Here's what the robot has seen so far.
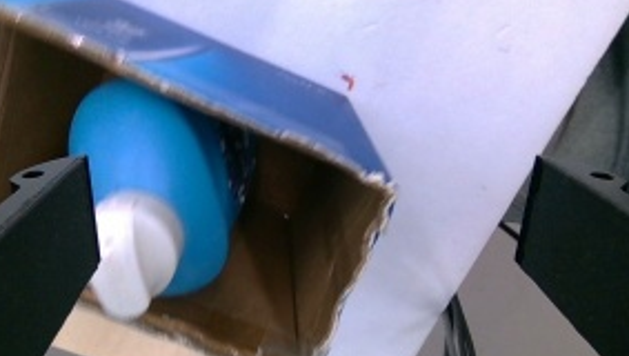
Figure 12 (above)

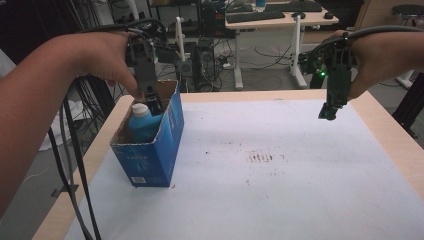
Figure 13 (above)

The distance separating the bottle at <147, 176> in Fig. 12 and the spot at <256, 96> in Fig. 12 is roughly 2 in.
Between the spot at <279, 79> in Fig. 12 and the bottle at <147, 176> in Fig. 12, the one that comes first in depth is the bottle at <147, 176> in Fig. 12.
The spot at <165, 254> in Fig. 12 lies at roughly 6 in from the camera.
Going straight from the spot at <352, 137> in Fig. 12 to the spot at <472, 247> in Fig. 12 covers 8 in.
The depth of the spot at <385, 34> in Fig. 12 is 13 in.
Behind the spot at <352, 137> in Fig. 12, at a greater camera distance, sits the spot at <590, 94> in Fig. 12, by 10 in.
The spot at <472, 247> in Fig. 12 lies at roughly 15 in from the camera.
